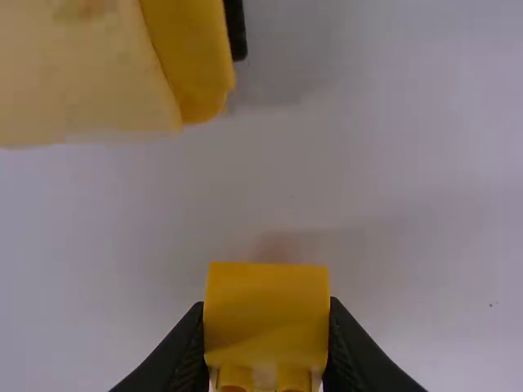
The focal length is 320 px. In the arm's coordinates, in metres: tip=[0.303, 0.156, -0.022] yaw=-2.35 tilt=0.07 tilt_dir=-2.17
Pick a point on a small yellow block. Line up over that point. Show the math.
Small yellow block: at (266, 298)
Going straight down, the gripper lands at: (264, 317)
Gap right in the image ≈ -0.001 m
Gap up in the image ≈ 0.016 m
Image right, in the arm's axes = (cos(yaw), sin(yaw)) = (cos(-2.35), sin(-2.35)) = (-0.703, -0.711)
Image up, in the arm's axes = (-sin(yaw), cos(yaw)) = (0.711, -0.703)
Move = gap right × image right + gap up × image up = -0.001 × (-0.703, -0.711) + 0.016 × (0.711, -0.703) = (0.012, -0.011) m
New position = tip + move = (0.303, 0.156) + (0.012, -0.011) = (0.315, 0.145) m
Length of the move = √(0.012² + (-0.011)²) = 0.016 m
Lined up to begin with (within 0.02 m)? 0.016 < 0.02, so yes
